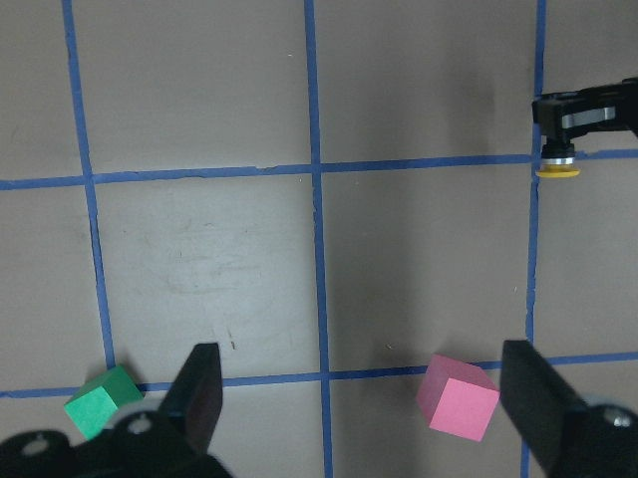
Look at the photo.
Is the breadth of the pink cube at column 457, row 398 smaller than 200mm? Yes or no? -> Yes.
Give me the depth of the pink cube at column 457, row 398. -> Around 493mm.
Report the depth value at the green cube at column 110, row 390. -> Around 497mm.
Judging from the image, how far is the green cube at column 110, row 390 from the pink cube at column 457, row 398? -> Around 369mm.
